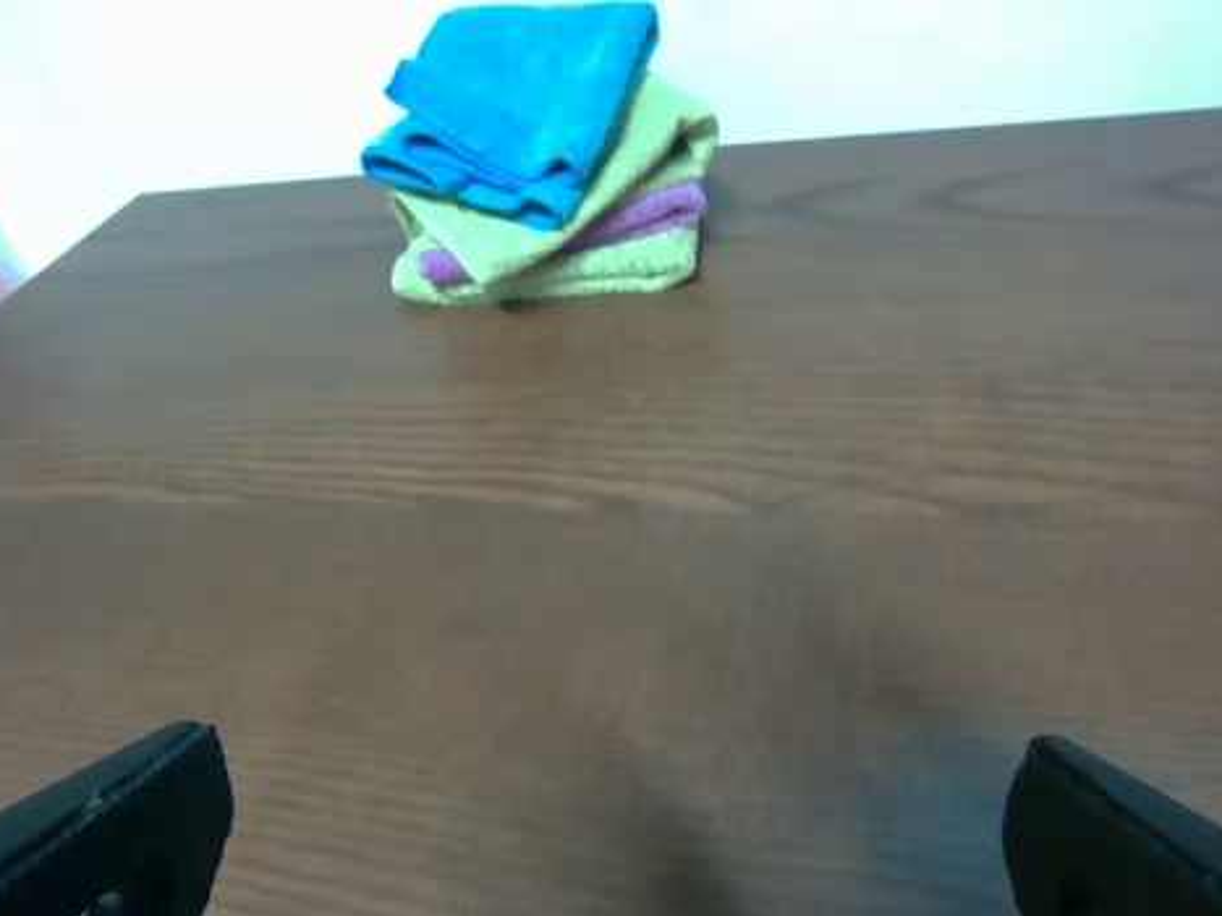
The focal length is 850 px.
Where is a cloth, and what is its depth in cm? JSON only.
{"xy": [519, 79], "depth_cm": 43.4}
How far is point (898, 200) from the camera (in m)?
0.485
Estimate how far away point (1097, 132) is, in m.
0.510
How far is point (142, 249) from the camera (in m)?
0.605
